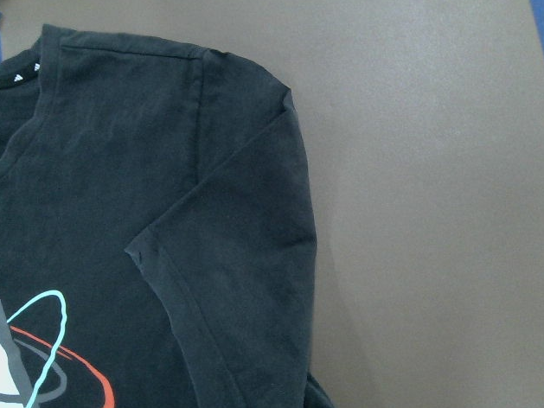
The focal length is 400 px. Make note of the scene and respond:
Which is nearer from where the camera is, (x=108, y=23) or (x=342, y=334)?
(x=342, y=334)

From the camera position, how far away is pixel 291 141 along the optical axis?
9.59 inches

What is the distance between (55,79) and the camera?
1.011 feet

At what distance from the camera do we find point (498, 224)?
0.736ft

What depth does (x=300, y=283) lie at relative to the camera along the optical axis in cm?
23.6

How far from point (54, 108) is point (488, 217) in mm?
313

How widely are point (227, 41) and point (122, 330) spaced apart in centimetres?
21.4

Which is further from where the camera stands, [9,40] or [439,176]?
[9,40]

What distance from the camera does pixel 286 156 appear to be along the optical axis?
0.244 meters

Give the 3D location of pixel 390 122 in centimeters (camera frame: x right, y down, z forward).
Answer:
(7.3, -5.1, 24.7)

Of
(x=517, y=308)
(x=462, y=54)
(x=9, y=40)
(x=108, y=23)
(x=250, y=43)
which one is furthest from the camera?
(x=9, y=40)

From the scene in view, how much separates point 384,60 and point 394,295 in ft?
0.479

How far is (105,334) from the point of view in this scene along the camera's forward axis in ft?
0.903

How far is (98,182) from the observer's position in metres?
0.291

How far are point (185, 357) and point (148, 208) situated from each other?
102 millimetres

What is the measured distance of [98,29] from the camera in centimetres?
31.3

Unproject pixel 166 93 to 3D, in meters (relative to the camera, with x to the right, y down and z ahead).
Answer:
(-0.075, -0.079, 0.285)

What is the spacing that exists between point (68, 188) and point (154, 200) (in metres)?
0.073

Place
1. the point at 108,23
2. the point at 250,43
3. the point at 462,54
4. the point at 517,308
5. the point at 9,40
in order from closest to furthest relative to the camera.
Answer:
the point at 517,308 < the point at 462,54 < the point at 250,43 < the point at 108,23 < the point at 9,40

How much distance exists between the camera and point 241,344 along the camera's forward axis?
0.227 metres

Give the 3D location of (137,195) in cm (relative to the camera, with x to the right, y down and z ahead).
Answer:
(-9.4, -0.6, 28.1)

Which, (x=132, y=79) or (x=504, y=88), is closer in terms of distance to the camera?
(x=504, y=88)

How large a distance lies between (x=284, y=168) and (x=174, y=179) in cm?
8.1
